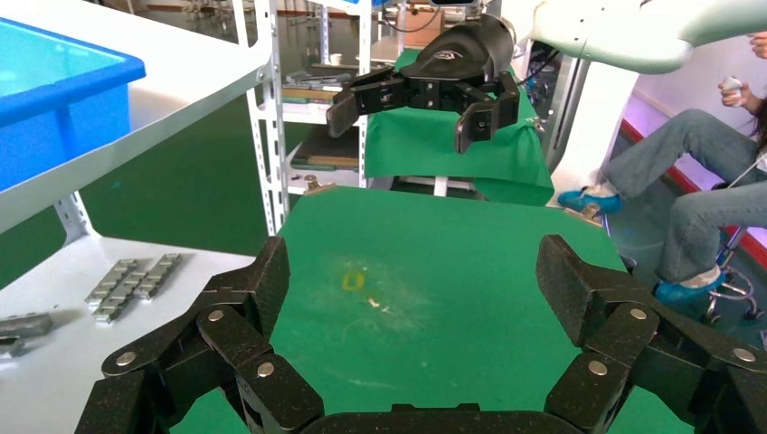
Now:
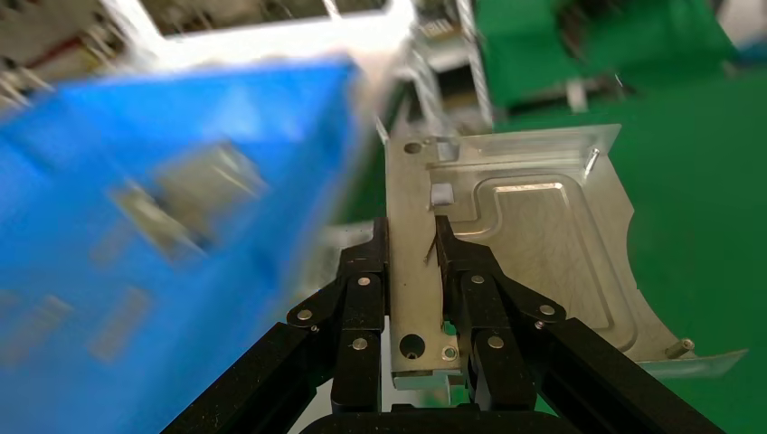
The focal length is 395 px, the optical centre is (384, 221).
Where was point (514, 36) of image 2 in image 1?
[397, 121]
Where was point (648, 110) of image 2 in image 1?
[460, 213]
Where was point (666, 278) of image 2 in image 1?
[412, 360]
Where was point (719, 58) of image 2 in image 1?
[544, 194]
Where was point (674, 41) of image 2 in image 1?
[516, 169]
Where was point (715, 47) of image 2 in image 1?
[542, 185]
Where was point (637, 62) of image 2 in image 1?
[488, 177]
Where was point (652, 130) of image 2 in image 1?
[457, 230]
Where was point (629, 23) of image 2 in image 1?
[488, 143]
